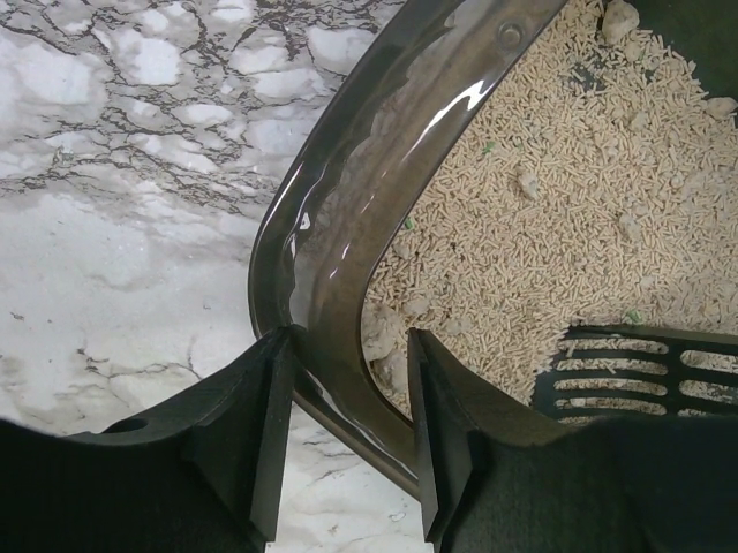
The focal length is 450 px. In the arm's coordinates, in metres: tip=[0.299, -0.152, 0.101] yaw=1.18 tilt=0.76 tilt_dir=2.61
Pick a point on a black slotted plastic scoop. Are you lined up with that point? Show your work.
Black slotted plastic scoop: at (639, 375)
Going straight down, the gripper lands at: (337, 297)
Offset right in the image ≈ 0.161 m
Offset up in the image ≈ -0.044 m
Image right, in the arm's axes = (cos(yaw), sin(yaw)) = (cos(1.18), sin(1.18)) = (0.381, 0.925)
Image up, in the arm's axes = (-sin(yaw), cos(yaw)) = (-0.925, 0.381)
Move = offset right * image right + offset up * image up = 0.161 * (0.381, 0.925) + (-0.044) * (-0.925, 0.381) = (0.102, 0.132) m
Goal = tip + move = (0.299, -0.152) + (0.102, 0.132) = (0.401, -0.020) m
Length of the move = sqrt(0.102^2 + 0.132^2) = 0.167 m
Lined up (within 0.02 m)? 0.167 >= 0.02, so no
